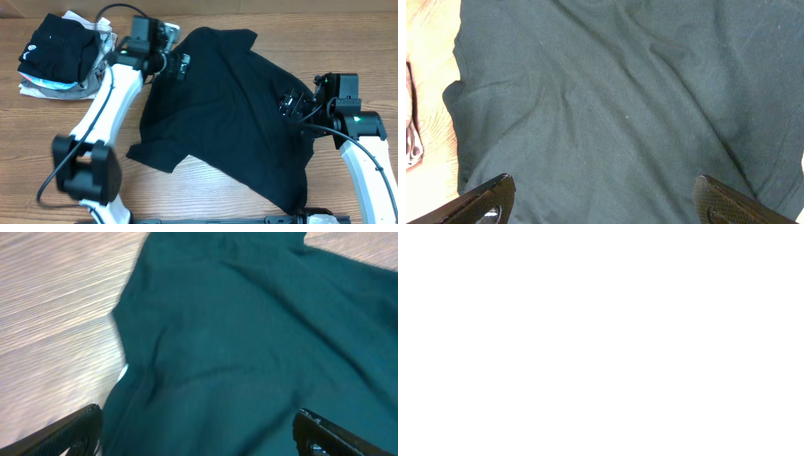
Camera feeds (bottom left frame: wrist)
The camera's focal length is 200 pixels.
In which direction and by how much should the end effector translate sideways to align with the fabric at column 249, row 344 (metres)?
Best guess: 0.066 metres to the right.
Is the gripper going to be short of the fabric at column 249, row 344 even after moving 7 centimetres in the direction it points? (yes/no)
yes
